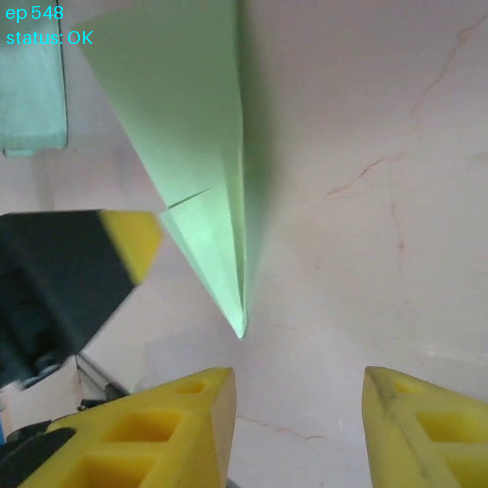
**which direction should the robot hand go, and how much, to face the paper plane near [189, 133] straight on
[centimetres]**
5.9 centimeters left and 2.9 centimeters up

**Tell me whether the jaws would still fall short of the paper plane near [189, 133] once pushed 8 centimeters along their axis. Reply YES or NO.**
YES

